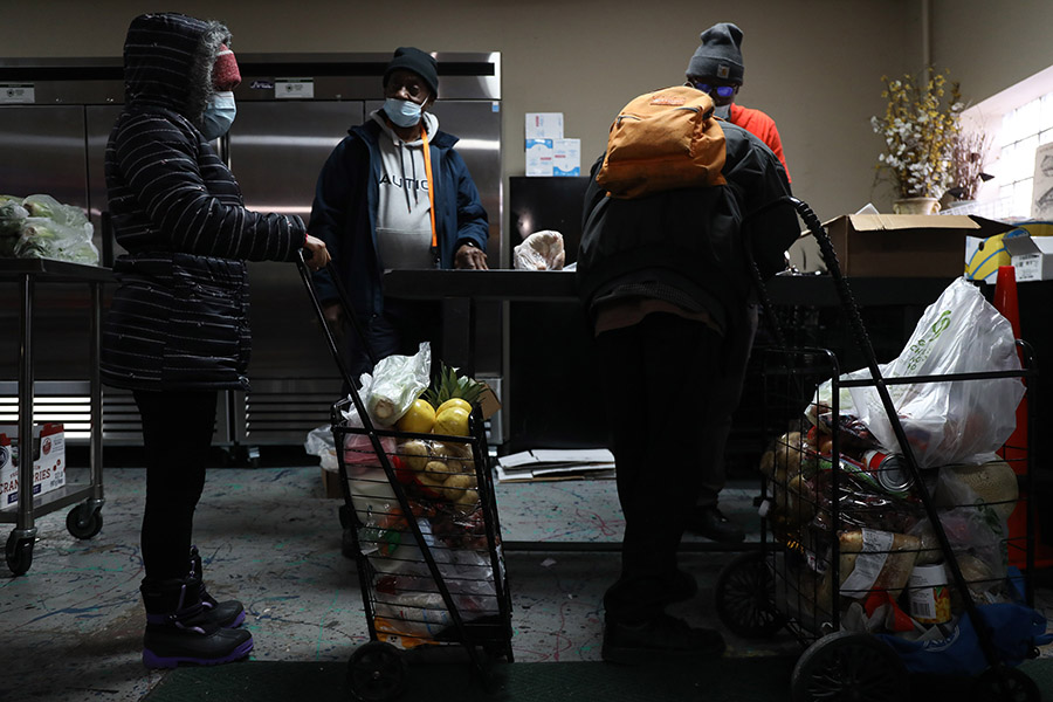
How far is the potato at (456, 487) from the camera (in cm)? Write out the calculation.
Endpoints: (442, 484), (475, 484)
Real span: about 6.1 cm
Apparent span = 475 - 442 = 33 px
Focal length: about 740 px
Distance = focal length * real span / apparent span = 740 * 6.1 / 33 = 136.8 cm
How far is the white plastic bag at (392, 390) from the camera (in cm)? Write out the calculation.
Endpoints: (365, 409), (430, 350)
Real span: about 16.9 cm
Apparent span = sqrt((430 - 365)^2 + (409 - 350)^2) = 88 px
Distance = focal length * real span / apparent span = 740 * 16.9 / 88 = 142.1 cm
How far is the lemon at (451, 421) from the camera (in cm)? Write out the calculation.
Endpoints: (433, 424), (469, 424)
Real span: about 6.9 cm
Apparent span = 469 - 433 = 36 px
Distance = focal length * real span / apparent span = 740 * 6.9 / 36 = 141.8 cm
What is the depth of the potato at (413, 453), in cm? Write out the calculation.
Endpoints: (414, 439), (414, 471)
Real span: about 6.1 cm
Apparent span = 471 - 439 = 32 px
Distance = focal length * real span / apparent span = 740 * 6.1 / 32 = 141.1 cm
